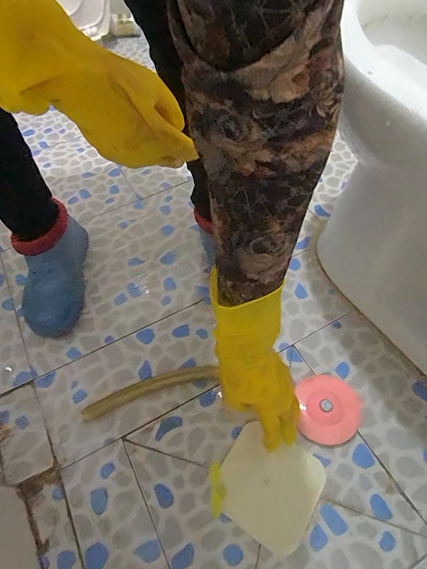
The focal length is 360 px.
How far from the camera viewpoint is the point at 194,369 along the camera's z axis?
557mm

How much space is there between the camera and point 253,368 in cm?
39.3

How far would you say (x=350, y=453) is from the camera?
0.49 m

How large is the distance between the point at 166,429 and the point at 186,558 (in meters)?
0.15

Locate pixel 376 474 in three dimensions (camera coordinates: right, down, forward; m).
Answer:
(0.213, 0.250, 0.470)

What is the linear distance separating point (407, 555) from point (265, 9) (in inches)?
21.72

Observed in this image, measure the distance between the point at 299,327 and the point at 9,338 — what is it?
0.48 metres

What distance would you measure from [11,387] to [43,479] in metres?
0.15

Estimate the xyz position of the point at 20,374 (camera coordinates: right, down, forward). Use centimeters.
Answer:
(-30.3, 14.2, 56.2)

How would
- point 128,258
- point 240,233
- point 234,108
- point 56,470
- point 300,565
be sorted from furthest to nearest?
point 128,258
point 56,470
point 300,565
point 240,233
point 234,108

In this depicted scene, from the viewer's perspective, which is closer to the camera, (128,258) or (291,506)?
(291,506)

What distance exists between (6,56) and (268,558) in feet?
1.83

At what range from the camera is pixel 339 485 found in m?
0.47

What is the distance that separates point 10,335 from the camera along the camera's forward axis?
60.3cm

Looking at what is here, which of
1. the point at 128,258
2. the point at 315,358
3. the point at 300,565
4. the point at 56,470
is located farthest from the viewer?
the point at 128,258

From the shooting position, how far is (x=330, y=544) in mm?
432

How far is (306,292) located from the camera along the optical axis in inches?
25.05

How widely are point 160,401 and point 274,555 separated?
9.37 inches

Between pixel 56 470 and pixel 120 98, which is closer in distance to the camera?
pixel 120 98

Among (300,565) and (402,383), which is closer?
(300,565)

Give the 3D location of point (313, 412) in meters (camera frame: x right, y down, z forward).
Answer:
(0.142, 0.181, 0.508)

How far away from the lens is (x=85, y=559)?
1.405 feet

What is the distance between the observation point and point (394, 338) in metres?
0.59
